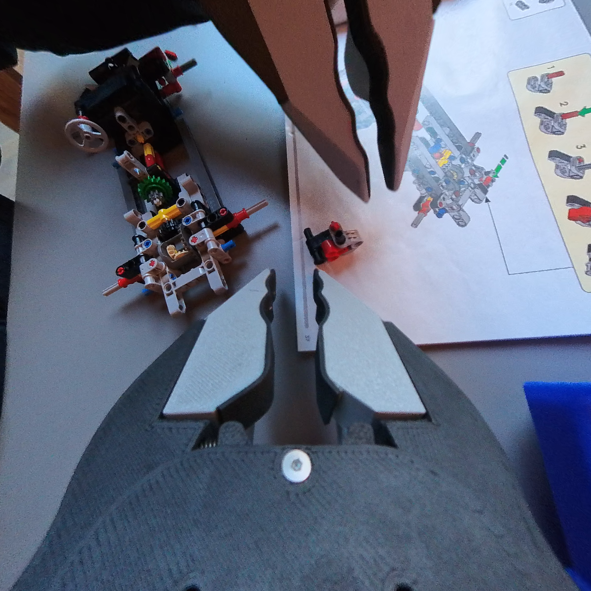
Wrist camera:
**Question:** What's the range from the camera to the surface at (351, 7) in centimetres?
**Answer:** 9.6 cm.

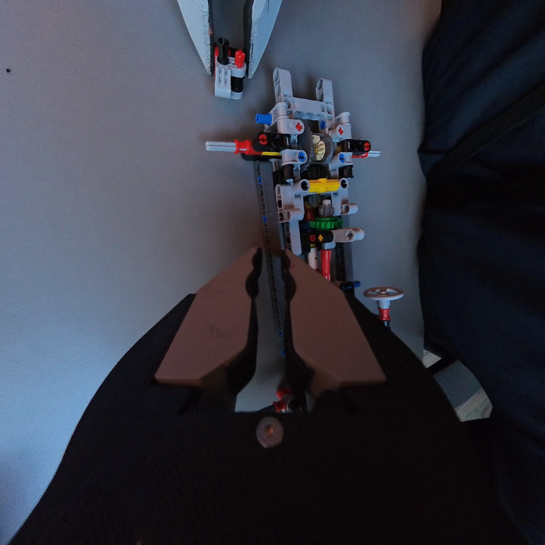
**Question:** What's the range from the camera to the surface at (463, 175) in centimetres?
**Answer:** 20.5 cm.

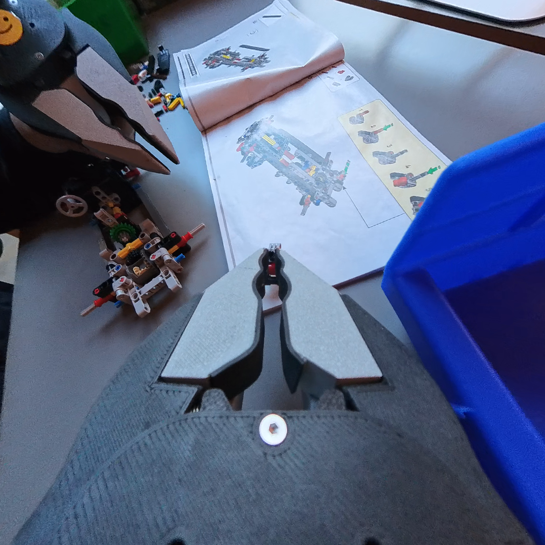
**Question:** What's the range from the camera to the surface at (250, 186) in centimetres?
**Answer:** 23.2 cm.

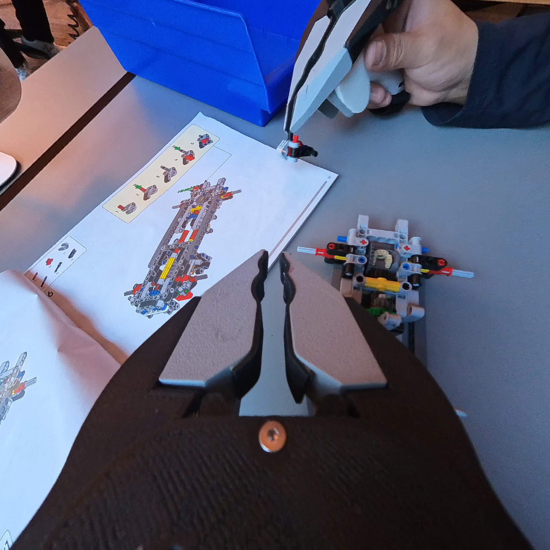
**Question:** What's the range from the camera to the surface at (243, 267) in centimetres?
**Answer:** 11.4 cm.

